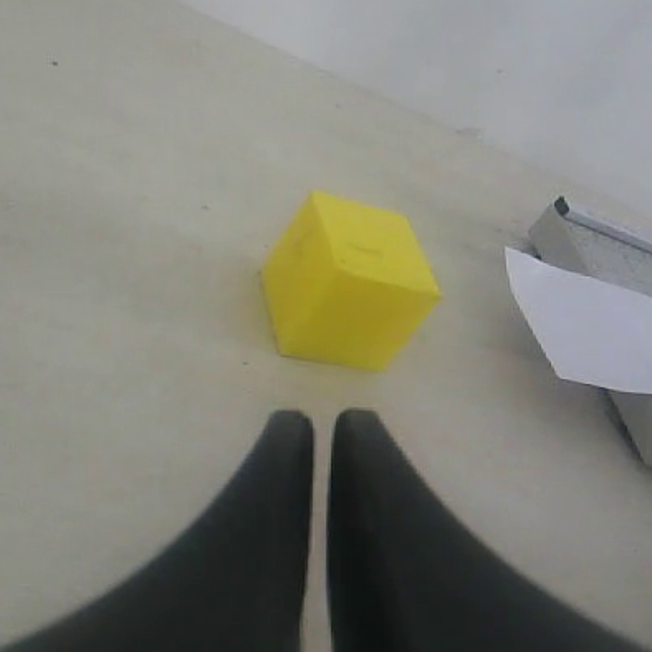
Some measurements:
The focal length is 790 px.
**Question:** what sideways move puts the gripper in line with the paper @ 613,336? Tell me briefly.
**Answer:** It's 7.4 in to the right.

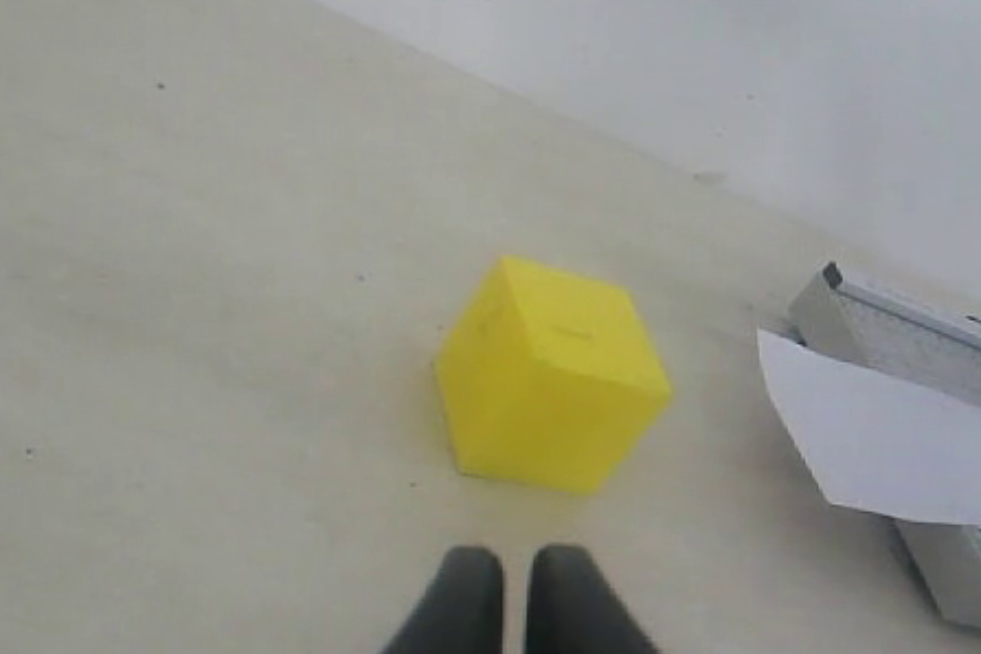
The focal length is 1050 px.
**Question:** what sideways move puts the gripper in line with the yellow cube @ 549,376? Tell me briefly.
**Answer:** It's 0.6 in to the right.

